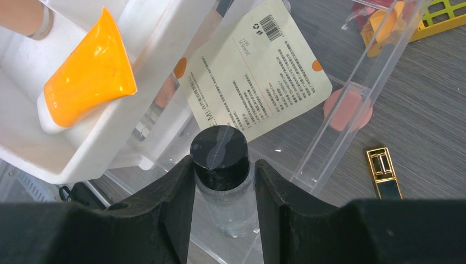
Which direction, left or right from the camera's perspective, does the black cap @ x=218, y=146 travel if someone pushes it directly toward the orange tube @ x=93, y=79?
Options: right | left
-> left
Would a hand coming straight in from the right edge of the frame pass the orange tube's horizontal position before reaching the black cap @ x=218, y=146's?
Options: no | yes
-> no
